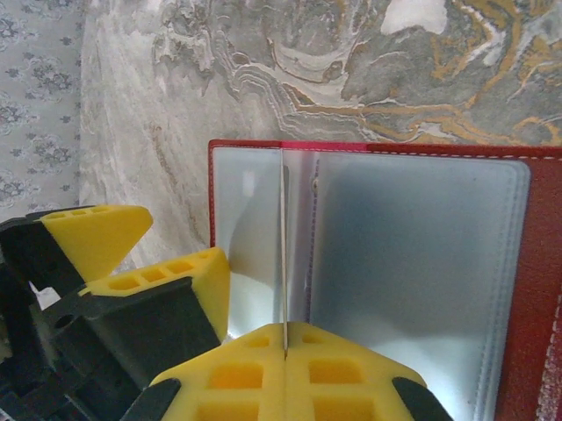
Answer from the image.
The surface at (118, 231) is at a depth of 227 mm.
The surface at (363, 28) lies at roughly 113 mm from the camera.
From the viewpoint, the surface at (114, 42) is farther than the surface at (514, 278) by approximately 265 mm.
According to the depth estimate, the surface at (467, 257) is 88 mm from the camera.
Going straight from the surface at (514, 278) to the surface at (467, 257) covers 11 mm.
